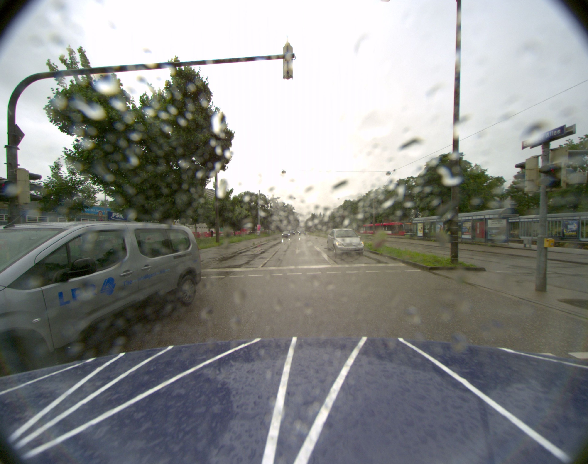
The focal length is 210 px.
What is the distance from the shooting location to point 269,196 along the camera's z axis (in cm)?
6338

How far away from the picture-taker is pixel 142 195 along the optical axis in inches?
468

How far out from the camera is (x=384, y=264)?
9576 mm

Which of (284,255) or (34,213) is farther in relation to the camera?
(34,213)

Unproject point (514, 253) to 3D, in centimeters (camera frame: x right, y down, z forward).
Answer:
(1519, 130, 1427)

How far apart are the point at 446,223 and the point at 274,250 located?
12084 mm

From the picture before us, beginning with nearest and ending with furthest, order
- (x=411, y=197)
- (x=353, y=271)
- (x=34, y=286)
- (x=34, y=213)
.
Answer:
1. (x=34, y=286)
2. (x=353, y=271)
3. (x=34, y=213)
4. (x=411, y=197)

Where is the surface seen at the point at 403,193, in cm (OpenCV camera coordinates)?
(3368, -1262, 6426)

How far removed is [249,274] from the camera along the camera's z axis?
8254 millimetres

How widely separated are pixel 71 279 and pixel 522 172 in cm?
903

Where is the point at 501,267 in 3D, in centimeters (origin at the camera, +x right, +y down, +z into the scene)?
(899, 147, 901)

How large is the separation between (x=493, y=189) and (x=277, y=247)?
72.6 m

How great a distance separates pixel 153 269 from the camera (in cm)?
353

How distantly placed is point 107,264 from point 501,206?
9630 cm

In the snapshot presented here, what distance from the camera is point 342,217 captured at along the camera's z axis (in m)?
66.9

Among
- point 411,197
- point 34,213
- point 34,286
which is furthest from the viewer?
point 411,197

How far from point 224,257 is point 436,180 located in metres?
51.2

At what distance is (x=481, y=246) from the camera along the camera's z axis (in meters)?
18.4

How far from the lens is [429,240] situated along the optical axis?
85.9 feet

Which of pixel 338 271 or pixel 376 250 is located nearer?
pixel 338 271

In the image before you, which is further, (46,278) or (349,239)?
(349,239)

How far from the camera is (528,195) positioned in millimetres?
4948

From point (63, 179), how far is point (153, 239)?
18.4 metres
